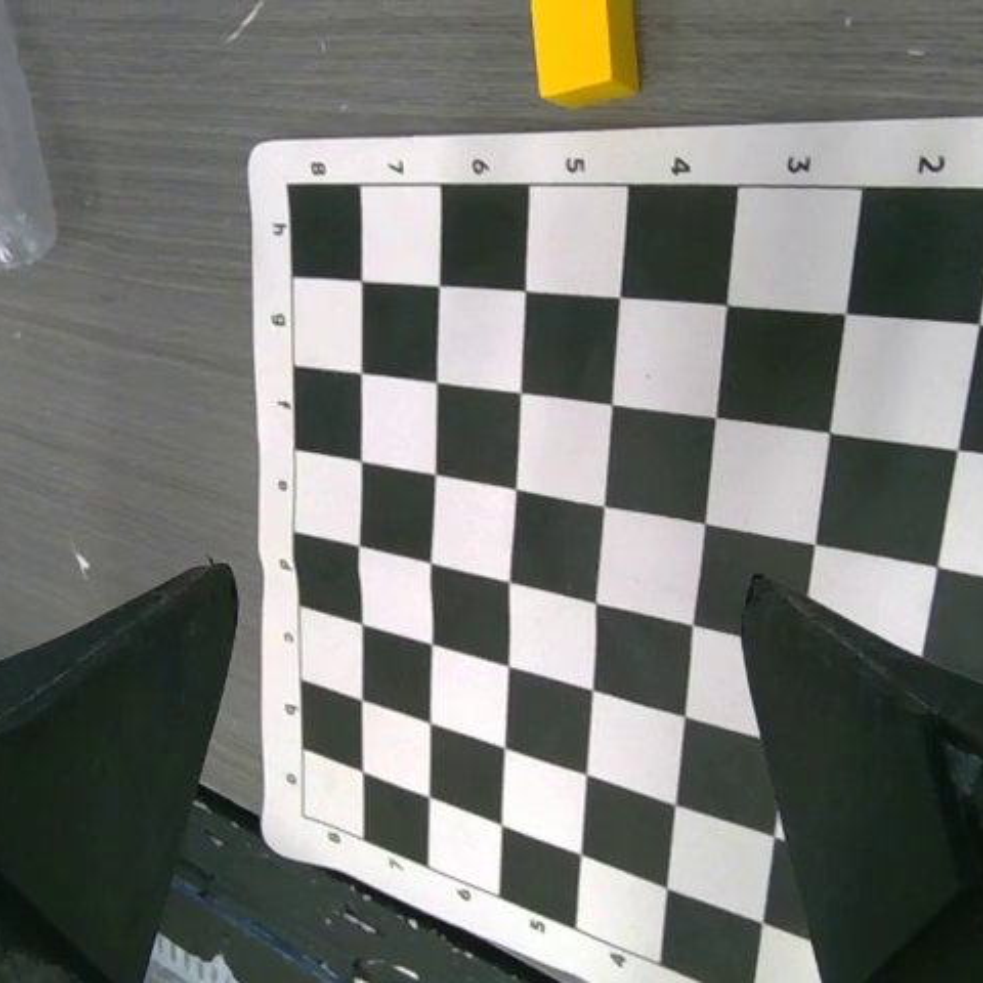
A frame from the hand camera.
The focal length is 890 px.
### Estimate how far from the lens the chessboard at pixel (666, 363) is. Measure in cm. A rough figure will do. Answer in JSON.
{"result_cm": 30}

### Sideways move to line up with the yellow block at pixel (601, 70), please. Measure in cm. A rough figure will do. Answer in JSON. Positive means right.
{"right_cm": 3}

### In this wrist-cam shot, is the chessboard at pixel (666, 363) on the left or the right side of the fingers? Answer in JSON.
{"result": "right"}

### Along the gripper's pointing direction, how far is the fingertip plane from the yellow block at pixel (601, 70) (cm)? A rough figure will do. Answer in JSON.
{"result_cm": 19}

